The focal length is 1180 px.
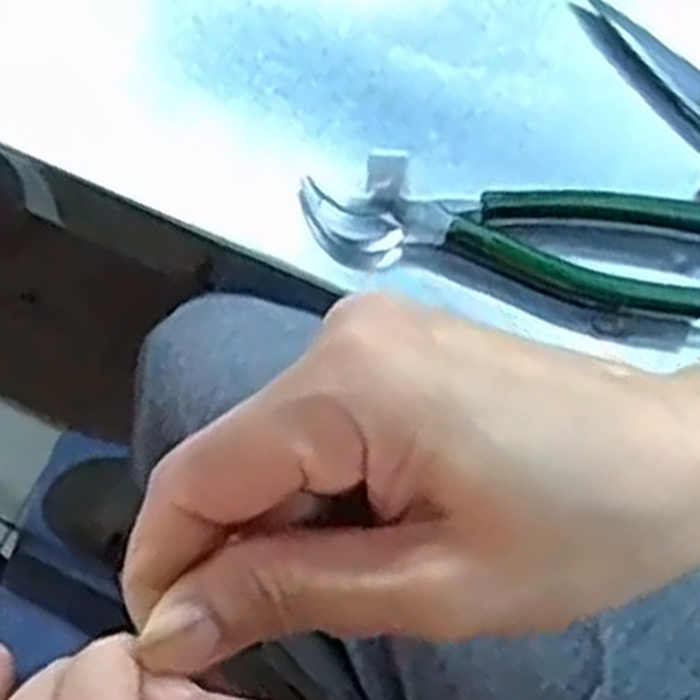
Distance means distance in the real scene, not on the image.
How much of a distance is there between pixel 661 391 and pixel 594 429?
19 millimetres

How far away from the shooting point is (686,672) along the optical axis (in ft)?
1.542

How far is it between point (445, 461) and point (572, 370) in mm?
33

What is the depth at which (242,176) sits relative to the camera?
0.543 m

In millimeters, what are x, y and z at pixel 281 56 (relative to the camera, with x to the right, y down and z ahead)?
(-33, -139, 569)

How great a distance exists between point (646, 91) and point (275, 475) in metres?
0.401

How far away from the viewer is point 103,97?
22.02 inches

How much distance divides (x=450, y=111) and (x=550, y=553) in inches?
14.58

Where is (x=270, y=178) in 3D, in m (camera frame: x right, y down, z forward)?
(-0.036, -0.077, 0.541)

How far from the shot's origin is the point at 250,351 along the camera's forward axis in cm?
50.5

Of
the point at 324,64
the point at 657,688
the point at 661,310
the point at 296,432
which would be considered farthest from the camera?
the point at 324,64

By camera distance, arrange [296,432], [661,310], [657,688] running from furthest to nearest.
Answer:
1. [661,310]
2. [657,688]
3. [296,432]

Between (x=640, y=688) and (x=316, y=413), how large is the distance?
0.306 m

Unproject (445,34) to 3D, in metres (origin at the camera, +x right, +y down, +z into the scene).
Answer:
(0.045, -0.149, 0.576)

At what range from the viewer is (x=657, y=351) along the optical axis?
52.7 cm

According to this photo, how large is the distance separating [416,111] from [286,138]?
61 mm

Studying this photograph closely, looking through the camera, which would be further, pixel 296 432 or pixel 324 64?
pixel 324 64

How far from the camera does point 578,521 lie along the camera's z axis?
0.718 feet

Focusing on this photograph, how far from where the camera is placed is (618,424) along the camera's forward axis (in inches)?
8.86

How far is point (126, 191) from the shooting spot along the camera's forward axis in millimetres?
540

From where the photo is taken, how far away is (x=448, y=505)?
0.216 m

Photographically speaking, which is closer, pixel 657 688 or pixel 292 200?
pixel 657 688
